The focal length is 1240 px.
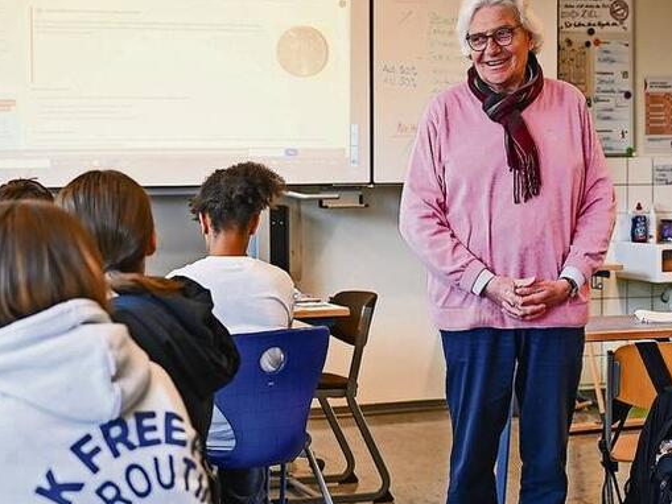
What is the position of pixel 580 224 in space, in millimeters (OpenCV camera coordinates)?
(597, -66, 3039)

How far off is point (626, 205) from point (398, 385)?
1557 millimetres

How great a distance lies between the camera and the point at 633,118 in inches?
257

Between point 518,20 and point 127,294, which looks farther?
point 518,20

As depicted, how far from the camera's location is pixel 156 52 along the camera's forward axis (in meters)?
5.51

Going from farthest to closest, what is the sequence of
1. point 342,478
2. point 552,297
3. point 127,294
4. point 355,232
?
point 355,232 → point 342,478 → point 552,297 → point 127,294

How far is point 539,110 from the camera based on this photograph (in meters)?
3.01

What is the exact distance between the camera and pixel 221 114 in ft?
18.5

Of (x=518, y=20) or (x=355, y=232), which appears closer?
(x=518, y=20)

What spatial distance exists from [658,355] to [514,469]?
1922 millimetres

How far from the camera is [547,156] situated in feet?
9.72

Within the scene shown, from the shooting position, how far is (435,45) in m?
5.89

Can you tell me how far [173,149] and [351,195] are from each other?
0.93 m

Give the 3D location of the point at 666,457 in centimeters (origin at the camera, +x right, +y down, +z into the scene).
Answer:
(84, 52, 317)

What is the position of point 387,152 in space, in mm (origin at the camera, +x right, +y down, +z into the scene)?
(243, -471, 5872)

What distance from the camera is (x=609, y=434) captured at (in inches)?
131

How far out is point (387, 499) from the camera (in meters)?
4.52

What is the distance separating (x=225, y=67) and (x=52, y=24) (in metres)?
0.78

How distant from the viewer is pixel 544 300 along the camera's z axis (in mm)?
2886

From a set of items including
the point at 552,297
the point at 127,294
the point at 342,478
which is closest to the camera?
the point at 127,294

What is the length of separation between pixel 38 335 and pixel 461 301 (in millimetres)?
1684

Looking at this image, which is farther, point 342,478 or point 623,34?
point 623,34

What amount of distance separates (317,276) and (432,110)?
309 centimetres
